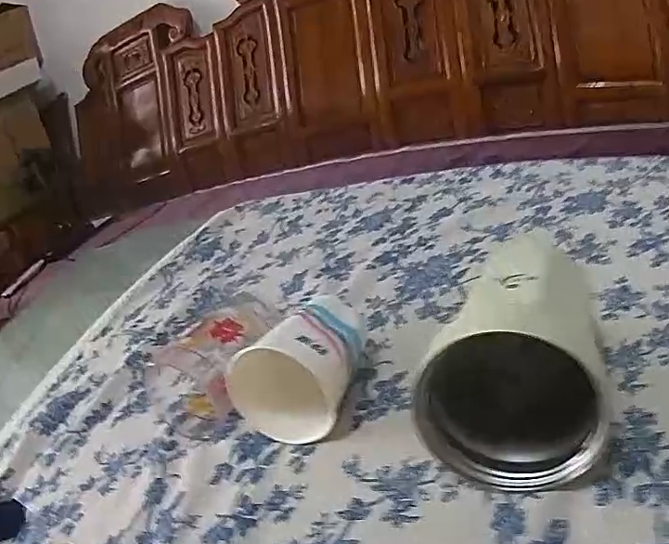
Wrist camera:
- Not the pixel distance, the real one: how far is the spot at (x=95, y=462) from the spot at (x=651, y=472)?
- Roughly 0.393 meters in a straight line.
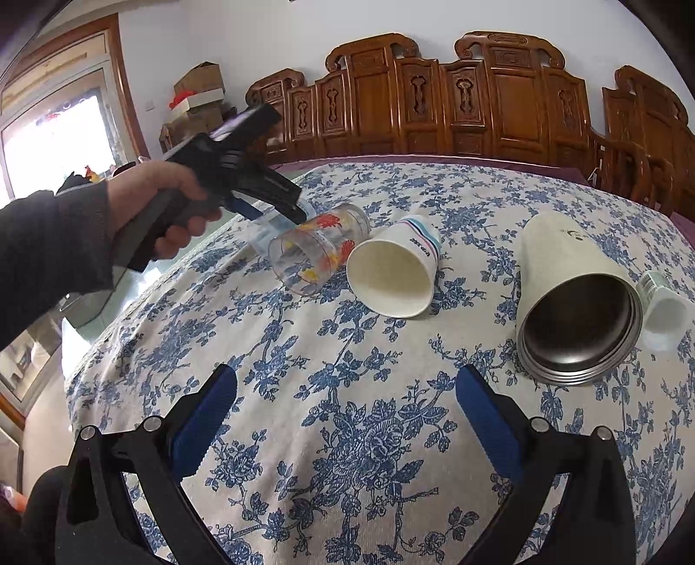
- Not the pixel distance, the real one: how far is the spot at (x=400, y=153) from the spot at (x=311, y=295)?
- Roughly 1.154 meters in a straight line.
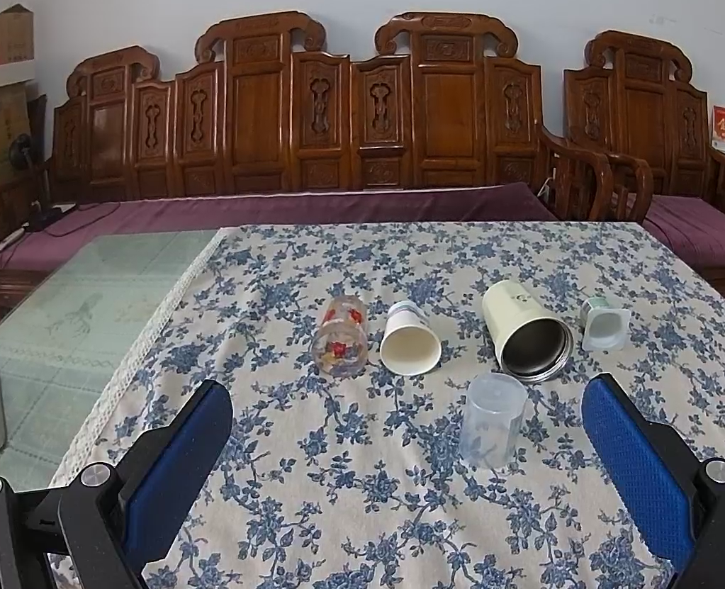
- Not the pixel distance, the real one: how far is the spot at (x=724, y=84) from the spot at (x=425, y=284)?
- Roughly 1.797 meters in a straight line.
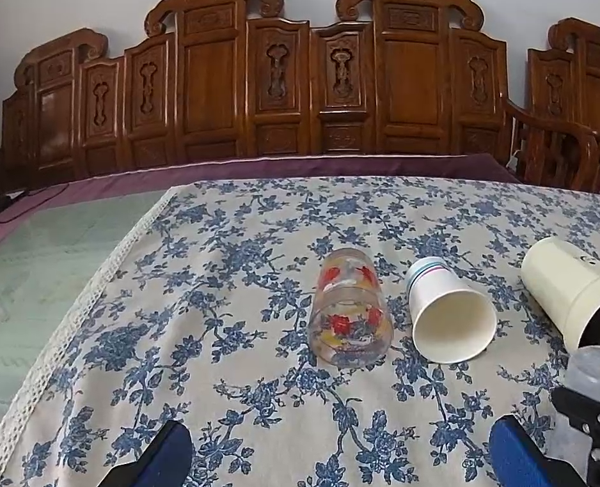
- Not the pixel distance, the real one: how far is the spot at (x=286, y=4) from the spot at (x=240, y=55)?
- Roughly 0.258 meters in a straight line.
